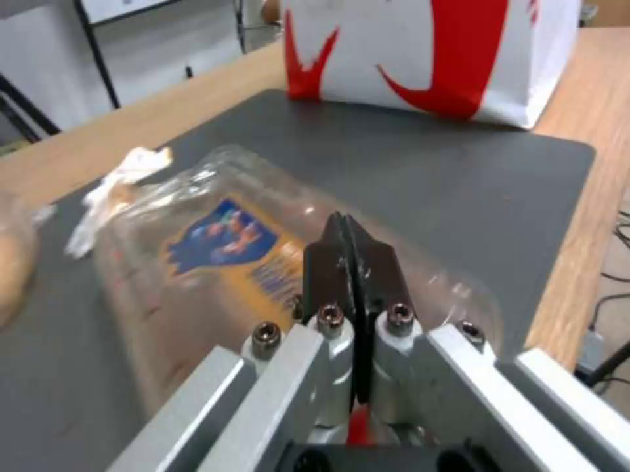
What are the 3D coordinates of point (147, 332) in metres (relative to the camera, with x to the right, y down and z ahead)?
(-0.091, 0.039, 0.174)

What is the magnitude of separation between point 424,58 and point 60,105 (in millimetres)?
2677

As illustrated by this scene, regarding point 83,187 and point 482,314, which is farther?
point 83,187

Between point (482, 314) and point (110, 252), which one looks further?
point (110, 252)

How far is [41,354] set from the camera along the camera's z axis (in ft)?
0.58

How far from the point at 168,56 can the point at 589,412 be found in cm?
304.4

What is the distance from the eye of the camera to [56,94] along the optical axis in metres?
2.12

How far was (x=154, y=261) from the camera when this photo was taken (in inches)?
8.27

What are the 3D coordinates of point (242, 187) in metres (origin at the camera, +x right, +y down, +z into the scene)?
(-0.062, -0.032, 0.276)

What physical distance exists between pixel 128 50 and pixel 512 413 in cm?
292.5

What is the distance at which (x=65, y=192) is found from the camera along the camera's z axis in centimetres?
33.5

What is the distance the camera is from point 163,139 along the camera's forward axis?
39.3 centimetres

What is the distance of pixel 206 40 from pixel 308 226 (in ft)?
9.90

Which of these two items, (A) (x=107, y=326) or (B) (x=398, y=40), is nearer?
(A) (x=107, y=326)

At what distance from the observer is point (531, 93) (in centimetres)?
25.9

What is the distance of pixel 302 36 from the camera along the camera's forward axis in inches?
13.57

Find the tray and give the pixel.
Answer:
(217, 242)

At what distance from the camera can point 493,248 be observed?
0.18 m
